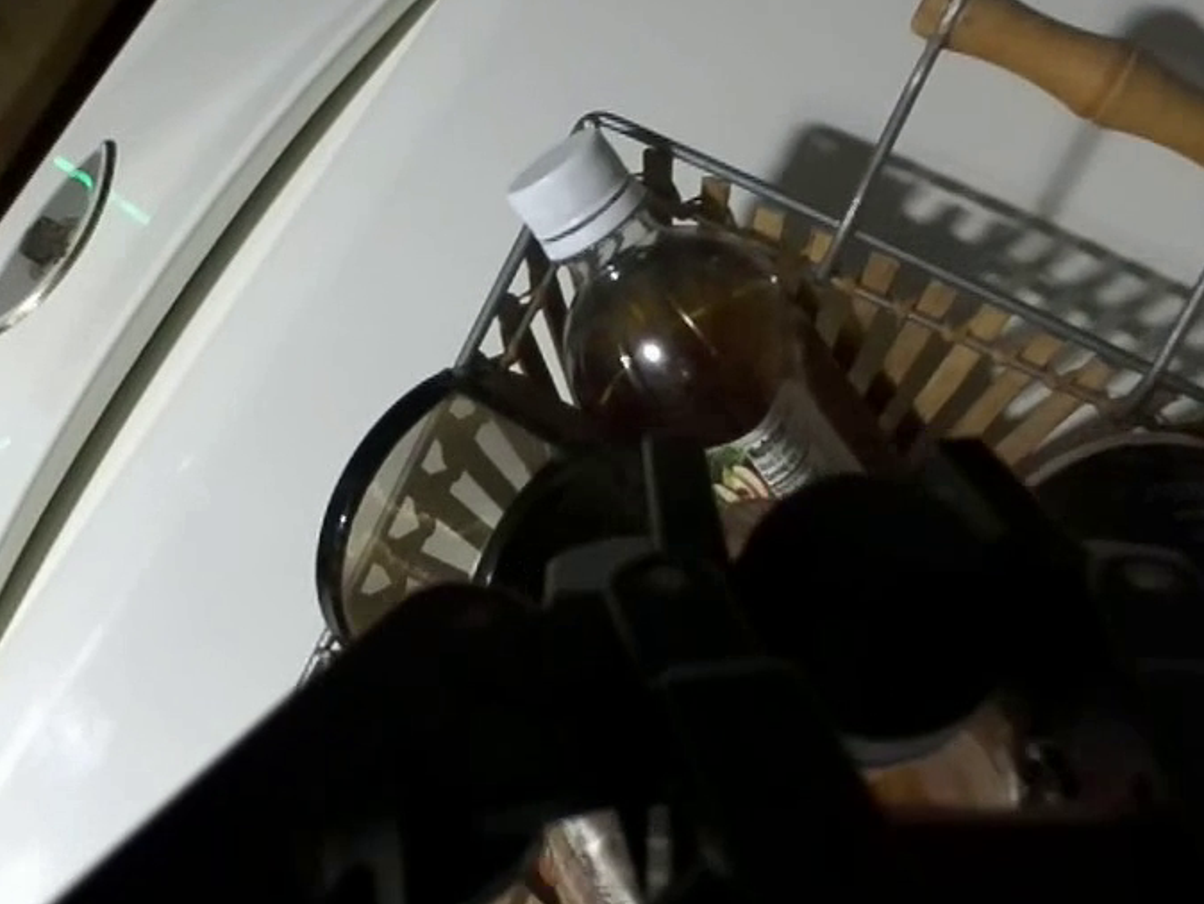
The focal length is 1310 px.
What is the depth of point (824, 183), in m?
0.46
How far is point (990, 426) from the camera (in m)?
0.39
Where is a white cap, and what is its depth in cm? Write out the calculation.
Location: (577, 193)
Opposite edges: (531, 228), (621, 161)
Size in pixels = sqrt((621 - 531)**2 + (228 - 161)**2) = 112 px
Real size ~ 3.0 cm
Depth = focal length * real size / size in pixels = 1310 * 3.0 / 112 = 35.1 cm
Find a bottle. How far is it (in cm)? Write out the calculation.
Location: (690, 336)
Opposite edges: (565, 360), (775, 278)
Size in pixels = sqrt((775 - 565)**2 + (360 - 278)**2) = 225 px
Real size ~ 6.0 cm
Depth = focal length * real size / size in pixels = 1310 * 6.0 / 225 = 34.9 cm
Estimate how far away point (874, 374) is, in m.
0.38
